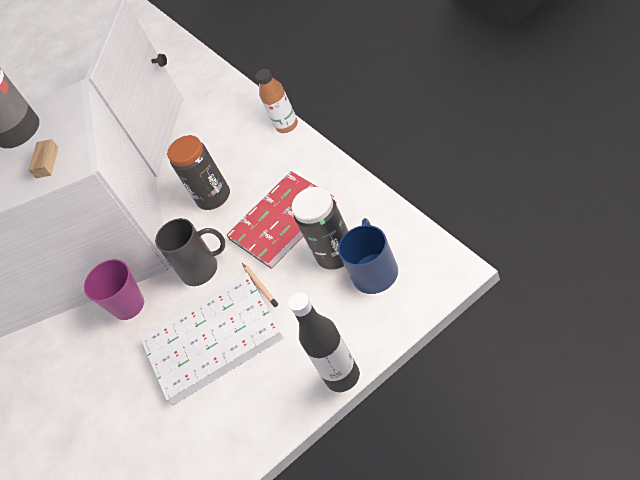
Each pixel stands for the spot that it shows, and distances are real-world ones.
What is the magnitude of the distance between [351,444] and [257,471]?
105.8 centimetres

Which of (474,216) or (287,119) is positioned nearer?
(287,119)

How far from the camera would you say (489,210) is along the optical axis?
2.786m

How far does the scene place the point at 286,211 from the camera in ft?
5.638

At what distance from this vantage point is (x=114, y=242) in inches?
65.17

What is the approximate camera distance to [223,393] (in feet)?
5.068

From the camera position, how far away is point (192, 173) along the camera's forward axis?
1713 mm

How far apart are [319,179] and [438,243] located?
0.297 m

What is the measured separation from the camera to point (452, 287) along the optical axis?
1.533m

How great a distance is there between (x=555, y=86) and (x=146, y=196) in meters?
1.706

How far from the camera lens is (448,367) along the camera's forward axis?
8.251ft

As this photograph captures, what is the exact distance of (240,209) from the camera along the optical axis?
1.783 m

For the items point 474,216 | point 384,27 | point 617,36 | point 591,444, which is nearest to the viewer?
point 591,444

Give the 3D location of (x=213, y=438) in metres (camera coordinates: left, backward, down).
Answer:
(0.174, -1.499, 0.325)

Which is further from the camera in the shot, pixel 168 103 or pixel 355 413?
pixel 355 413

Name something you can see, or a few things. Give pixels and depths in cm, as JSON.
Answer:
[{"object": "jar", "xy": [198, 172], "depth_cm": 171.6}, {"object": "block", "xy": [43, 158], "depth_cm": 154.8}]

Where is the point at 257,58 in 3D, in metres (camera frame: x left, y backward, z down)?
(0.242, -3.542, -0.702)

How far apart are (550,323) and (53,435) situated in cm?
142.4
